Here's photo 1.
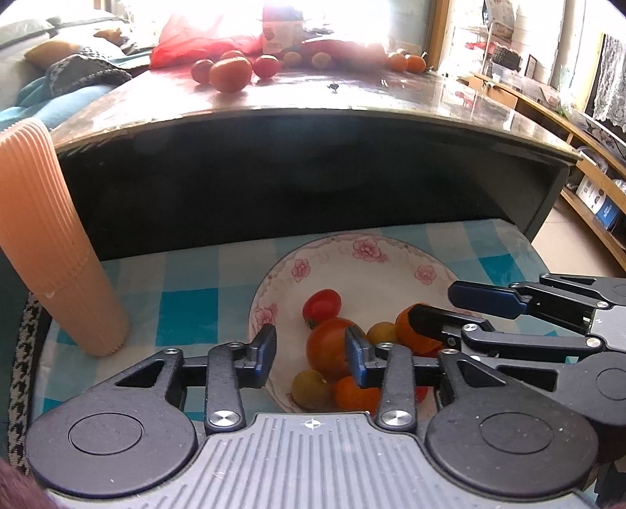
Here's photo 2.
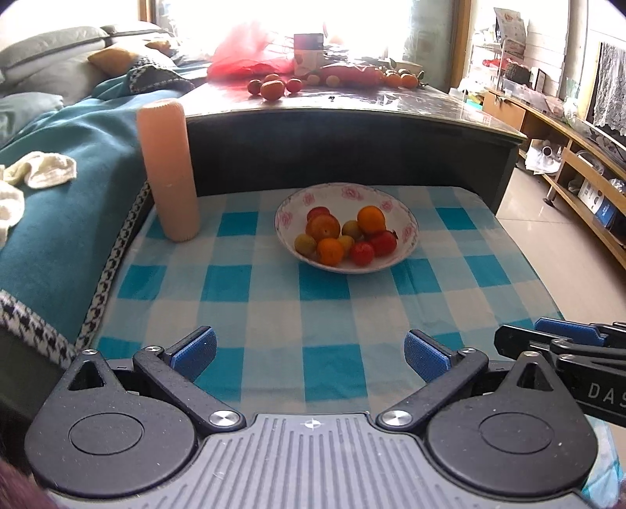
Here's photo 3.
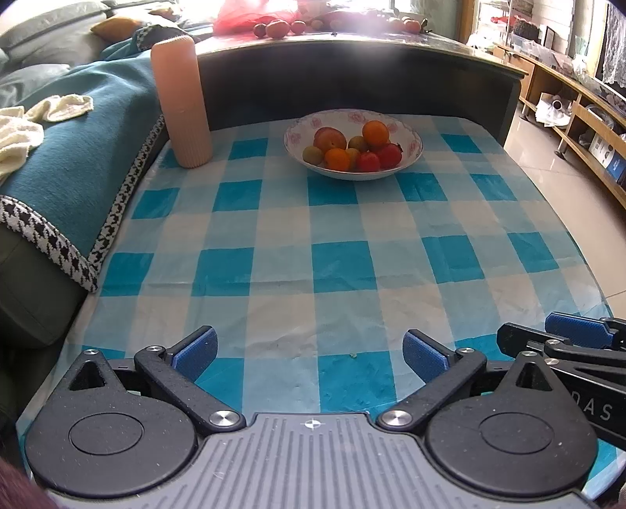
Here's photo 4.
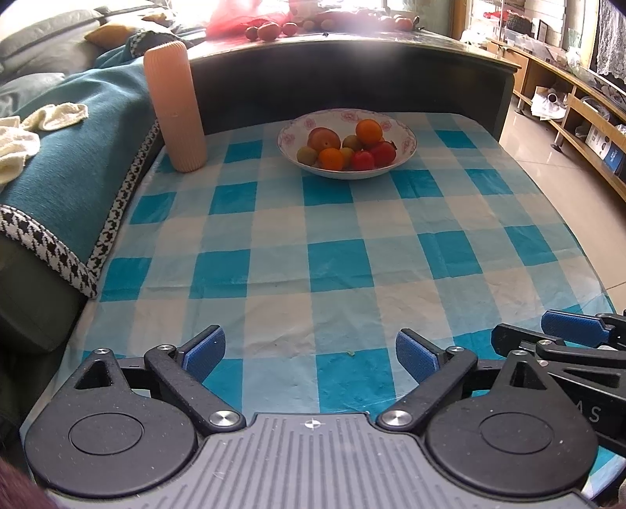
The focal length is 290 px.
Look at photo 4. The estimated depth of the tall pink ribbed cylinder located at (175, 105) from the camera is 30.3 cm.
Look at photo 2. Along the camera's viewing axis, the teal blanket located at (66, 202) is 22.3 cm out.
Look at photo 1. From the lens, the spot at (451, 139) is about 23.2 cm away.
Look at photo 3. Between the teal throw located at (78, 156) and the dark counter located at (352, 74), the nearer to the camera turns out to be the teal throw.
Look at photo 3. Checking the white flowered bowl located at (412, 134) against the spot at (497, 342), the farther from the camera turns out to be the white flowered bowl located at (412, 134).
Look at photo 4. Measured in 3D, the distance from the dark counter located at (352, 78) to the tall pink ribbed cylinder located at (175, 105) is 27.3 cm.
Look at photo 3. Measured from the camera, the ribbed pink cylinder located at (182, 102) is 30.2 cm away.
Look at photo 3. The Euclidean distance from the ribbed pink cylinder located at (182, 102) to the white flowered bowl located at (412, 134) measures 31.2 cm.
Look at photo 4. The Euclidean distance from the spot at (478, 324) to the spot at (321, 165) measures 24.1 cm.
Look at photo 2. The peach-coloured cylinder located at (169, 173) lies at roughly 30.6 cm from the camera.
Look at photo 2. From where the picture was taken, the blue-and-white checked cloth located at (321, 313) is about 30.6 cm away.
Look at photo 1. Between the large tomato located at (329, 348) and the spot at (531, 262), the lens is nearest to the large tomato located at (329, 348).
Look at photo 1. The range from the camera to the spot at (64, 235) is 12.6 cm.
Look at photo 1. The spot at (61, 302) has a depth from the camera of 14.0 cm.
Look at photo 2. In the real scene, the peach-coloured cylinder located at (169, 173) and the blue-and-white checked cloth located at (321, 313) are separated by 24.0 cm, point to point.
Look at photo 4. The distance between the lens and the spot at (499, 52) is 116.0 cm.
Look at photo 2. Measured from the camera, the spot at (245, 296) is 31.9 cm away.
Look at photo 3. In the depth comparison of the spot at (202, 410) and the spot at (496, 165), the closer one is the spot at (202, 410).
